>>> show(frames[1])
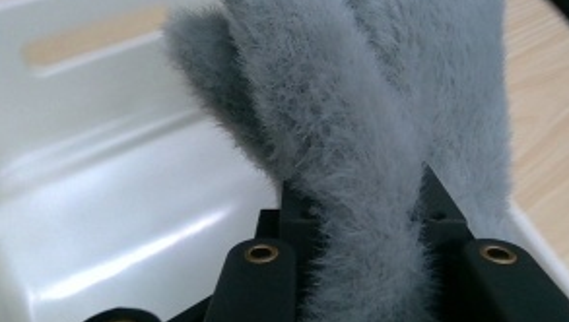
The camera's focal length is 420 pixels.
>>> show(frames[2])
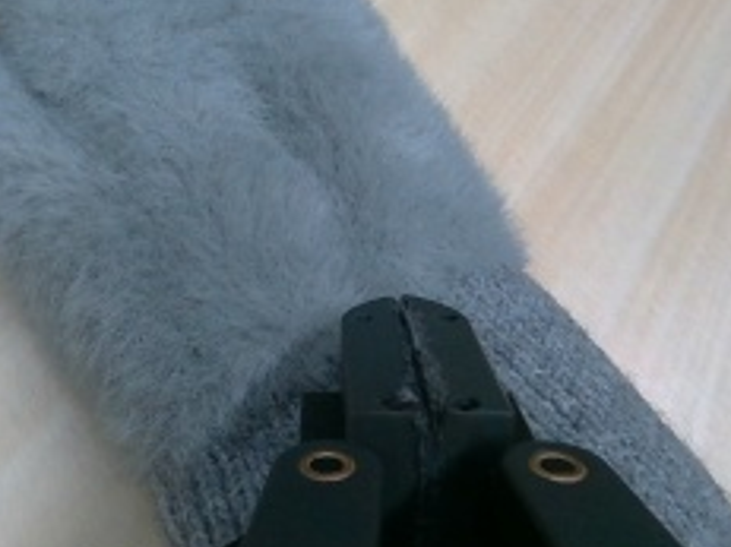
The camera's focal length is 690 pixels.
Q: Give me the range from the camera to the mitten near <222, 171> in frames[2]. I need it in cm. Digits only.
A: 13.4
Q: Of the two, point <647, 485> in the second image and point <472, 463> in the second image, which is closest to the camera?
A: point <472, 463> in the second image
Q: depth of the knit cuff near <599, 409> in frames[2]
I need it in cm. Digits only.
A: 11.0
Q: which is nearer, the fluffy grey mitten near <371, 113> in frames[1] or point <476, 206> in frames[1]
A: fluffy grey mitten near <371, 113> in frames[1]
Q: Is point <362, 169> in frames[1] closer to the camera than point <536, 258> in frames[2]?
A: yes
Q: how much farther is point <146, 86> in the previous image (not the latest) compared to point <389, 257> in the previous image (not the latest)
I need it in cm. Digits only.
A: 17.6
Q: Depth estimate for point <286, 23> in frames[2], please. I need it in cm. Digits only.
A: 16.5
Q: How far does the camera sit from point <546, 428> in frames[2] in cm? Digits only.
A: 10.4
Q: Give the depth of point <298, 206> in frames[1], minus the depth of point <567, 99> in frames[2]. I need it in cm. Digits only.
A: -10.2
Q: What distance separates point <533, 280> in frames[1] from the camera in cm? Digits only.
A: 6.3
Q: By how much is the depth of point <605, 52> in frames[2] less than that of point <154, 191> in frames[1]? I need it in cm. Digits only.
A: 5.0
